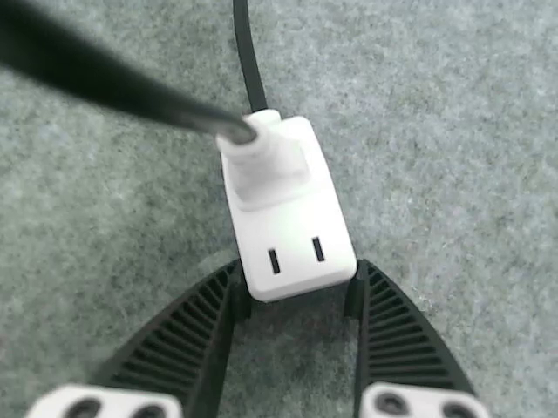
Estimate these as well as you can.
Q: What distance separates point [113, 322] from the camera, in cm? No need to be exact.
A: 12 centimeters
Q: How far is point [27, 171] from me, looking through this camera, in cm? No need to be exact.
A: 12 centimeters
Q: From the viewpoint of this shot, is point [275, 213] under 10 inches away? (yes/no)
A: yes
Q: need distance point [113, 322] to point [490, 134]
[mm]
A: 145 millimeters
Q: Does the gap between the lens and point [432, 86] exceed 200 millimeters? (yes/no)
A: no
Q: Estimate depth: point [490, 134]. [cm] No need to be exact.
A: 15 centimeters
